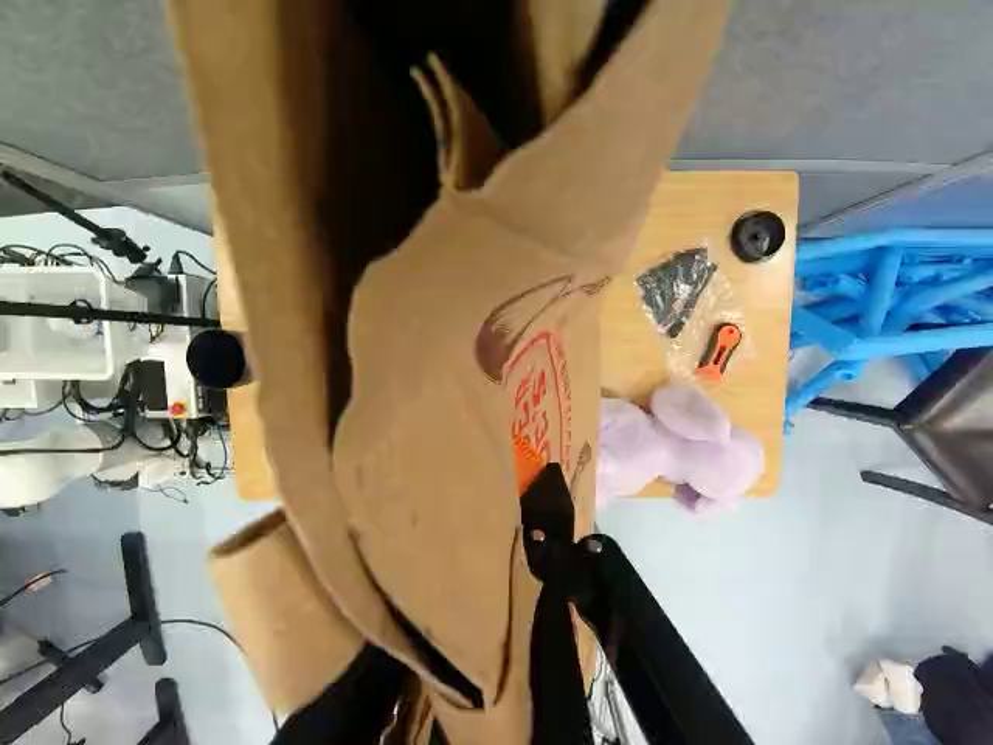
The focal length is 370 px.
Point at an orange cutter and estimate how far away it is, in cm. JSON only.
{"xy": [725, 337], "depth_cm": 66.2}
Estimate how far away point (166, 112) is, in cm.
51.0
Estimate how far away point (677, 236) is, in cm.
66.1
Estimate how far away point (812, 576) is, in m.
1.459
